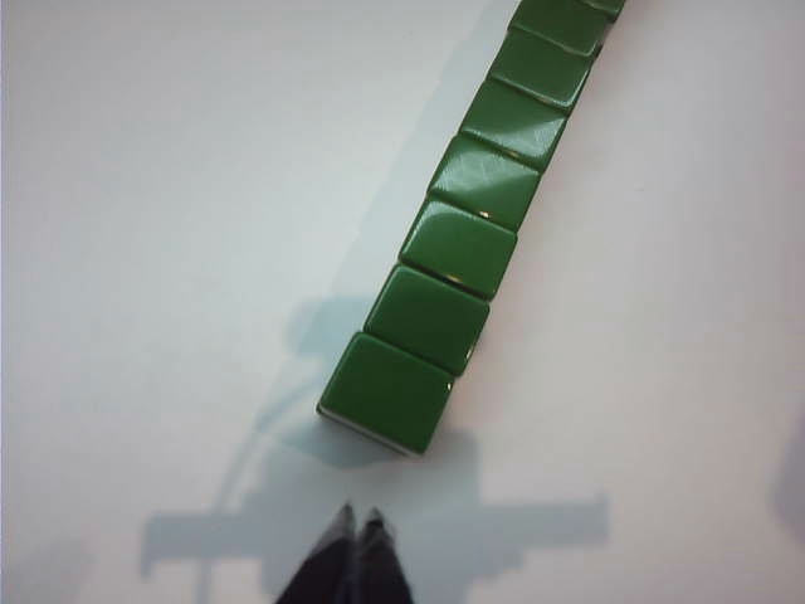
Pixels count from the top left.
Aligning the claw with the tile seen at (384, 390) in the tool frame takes 0.3 centimetres left and 5.5 centimetres down.
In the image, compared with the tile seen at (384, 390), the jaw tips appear lower.
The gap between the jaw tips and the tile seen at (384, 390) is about 12.3 centimetres.
